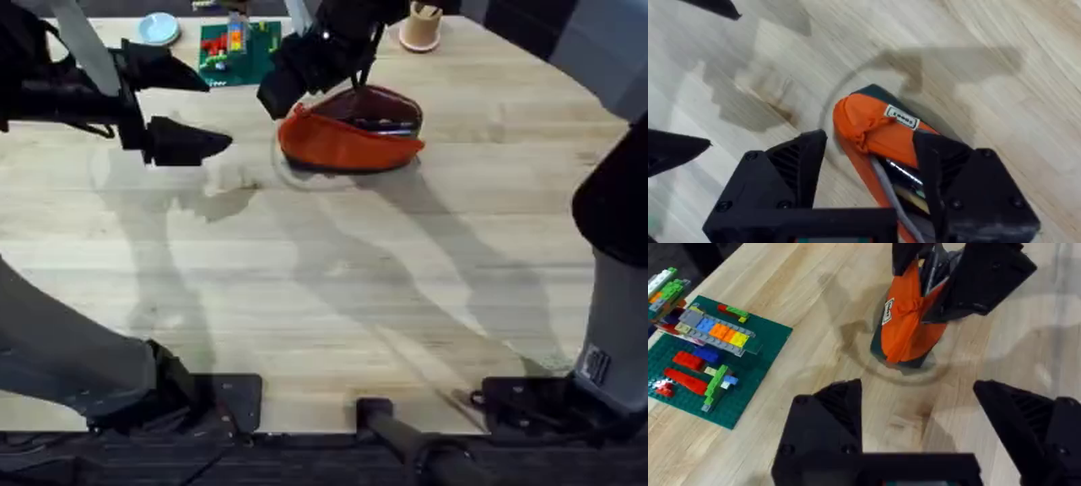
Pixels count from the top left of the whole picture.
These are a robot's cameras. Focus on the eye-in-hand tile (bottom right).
the baseplate @ x=750, y=381 depth value = 13 in.
pixel x=695, y=275 depth from viewpoint = 59 in.
pixel x=774, y=378 z distance from camera = 13 in.
camera depth of pixel x=806, y=330 = 15 in.
distance from pixel x=735, y=296 to the baseplate @ x=750, y=381 = 6 in.
far object pixel x=961, y=428 vs pixel x=735, y=296 = Pixel x=735, y=296.
pixel x=774, y=378 to pixel x=867, y=302 straight line = 7 in.
distance camera to pixel x=867, y=302 = 16 in.
